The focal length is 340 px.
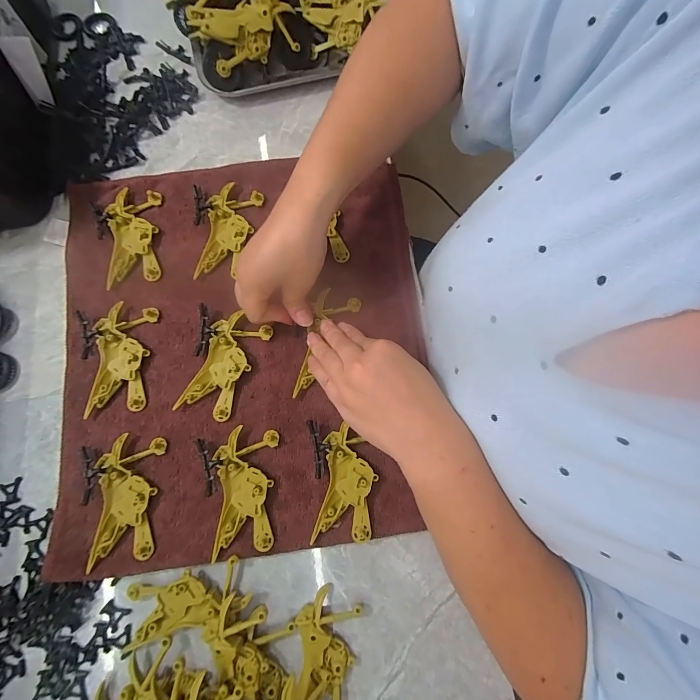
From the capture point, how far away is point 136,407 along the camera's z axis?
0.314 metres

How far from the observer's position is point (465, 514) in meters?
0.232

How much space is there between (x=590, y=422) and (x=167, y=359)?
1.109 feet

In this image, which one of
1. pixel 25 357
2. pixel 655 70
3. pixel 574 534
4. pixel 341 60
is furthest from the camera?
pixel 341 60

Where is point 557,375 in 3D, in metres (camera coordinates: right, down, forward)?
(0.117, 0.014, 0.193)

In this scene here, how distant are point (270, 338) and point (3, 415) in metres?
0.263

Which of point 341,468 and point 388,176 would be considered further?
point 388,176

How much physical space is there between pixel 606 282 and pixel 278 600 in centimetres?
33.3

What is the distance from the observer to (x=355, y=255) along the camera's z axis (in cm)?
35.1

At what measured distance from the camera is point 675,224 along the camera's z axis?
0.487 feet

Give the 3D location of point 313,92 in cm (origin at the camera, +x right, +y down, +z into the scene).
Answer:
(-4.2, -29.9, 39.5)

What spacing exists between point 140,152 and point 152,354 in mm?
237

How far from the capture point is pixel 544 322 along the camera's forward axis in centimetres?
19.7

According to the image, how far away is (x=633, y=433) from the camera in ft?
0.538

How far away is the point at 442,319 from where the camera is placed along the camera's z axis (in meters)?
0.272

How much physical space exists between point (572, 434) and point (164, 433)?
318 millimetres

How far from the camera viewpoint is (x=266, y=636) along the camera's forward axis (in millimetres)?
276

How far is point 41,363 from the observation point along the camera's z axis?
0.331 meters

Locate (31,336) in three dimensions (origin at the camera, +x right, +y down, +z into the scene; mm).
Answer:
(-317, -13, 338)

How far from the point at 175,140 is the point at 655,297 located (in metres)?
0.464

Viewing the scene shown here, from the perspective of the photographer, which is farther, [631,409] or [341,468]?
[341,468]

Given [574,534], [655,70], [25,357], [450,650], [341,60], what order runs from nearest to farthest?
1. [655,70]
2. [574,534]
3. [450,650]
4. [25,357]
5. [341,60]
